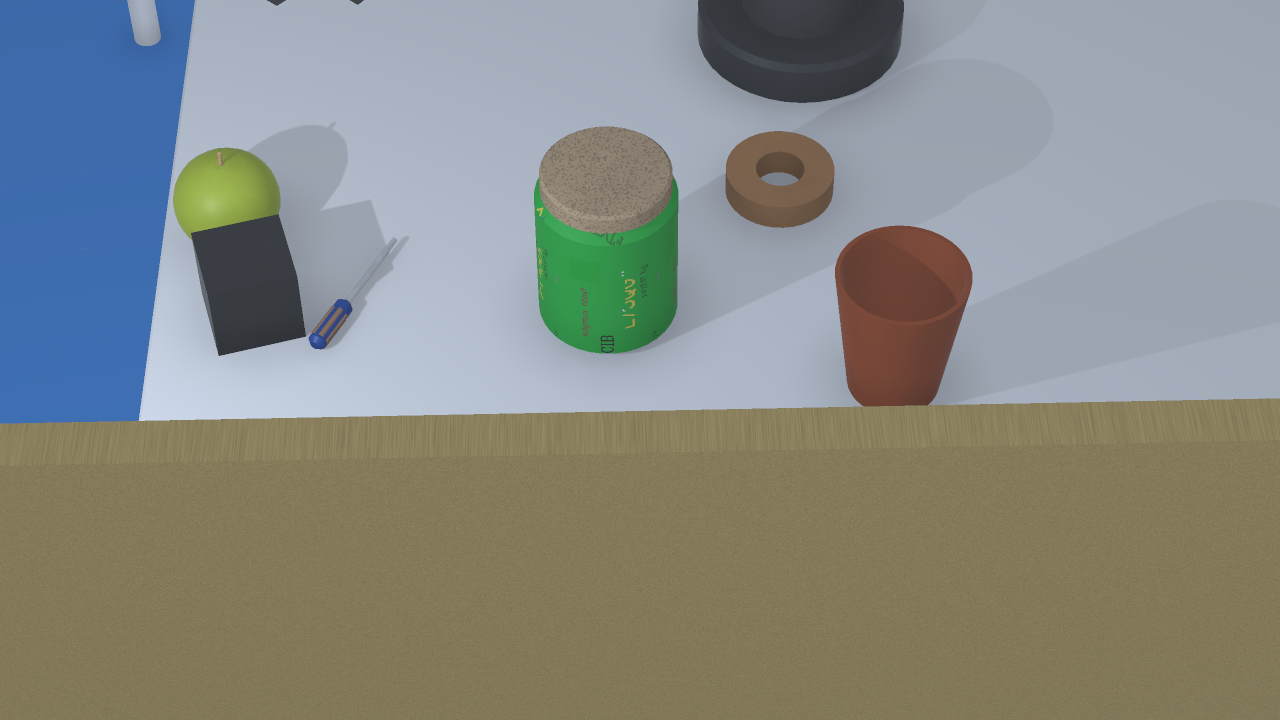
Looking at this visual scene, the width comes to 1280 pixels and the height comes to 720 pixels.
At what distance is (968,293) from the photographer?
157.1cm

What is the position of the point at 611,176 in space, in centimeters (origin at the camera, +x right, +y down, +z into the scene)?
(-1.7, -11.0, 160.0)

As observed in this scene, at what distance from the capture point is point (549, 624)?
104.6 centimetres

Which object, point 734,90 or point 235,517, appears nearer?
point 235,517

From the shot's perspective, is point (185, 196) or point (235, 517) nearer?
point (235, 517)

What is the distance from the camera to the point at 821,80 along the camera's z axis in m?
1.801

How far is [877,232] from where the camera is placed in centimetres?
160.5

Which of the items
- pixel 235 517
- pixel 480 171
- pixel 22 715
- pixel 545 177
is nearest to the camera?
pixel 235 517

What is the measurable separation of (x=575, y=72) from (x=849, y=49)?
0.624ft

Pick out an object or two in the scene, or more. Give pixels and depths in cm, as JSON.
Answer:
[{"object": "block", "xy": [249, 284], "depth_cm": 163.3}]

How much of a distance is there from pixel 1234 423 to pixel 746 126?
0.860 m

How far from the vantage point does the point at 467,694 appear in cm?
108.1

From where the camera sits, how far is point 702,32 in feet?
6.023

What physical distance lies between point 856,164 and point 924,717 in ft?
2.411

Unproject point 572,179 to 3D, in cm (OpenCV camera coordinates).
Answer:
(-4.0, -10.8, 159.8)

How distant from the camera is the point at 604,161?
1608 millimetres

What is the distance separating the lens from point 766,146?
176.5 centimetres

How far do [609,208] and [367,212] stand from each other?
0.770 ft
